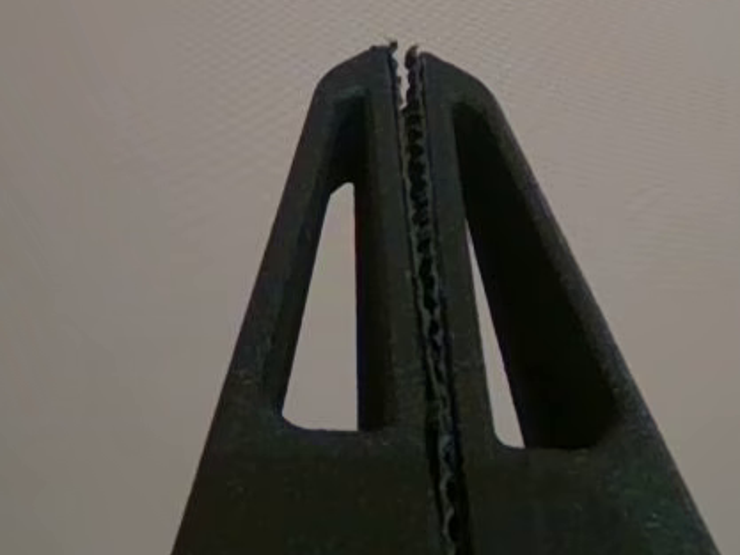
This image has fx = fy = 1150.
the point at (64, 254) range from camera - 50.1 cm
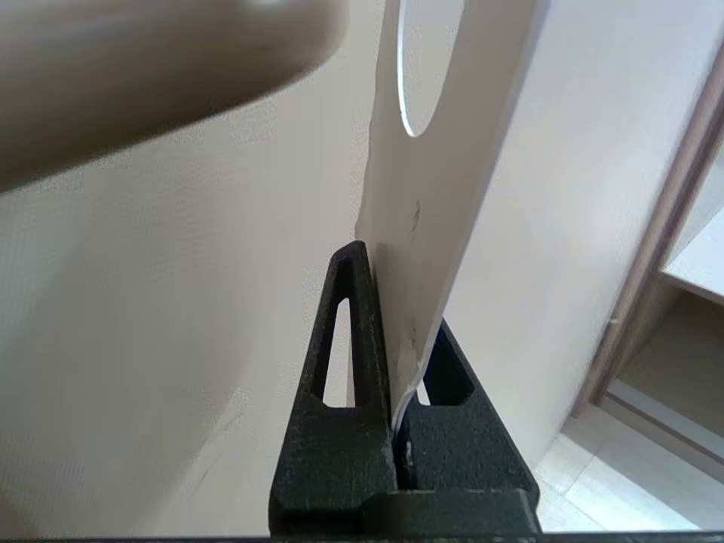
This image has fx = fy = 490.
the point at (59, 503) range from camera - 22.0 cm
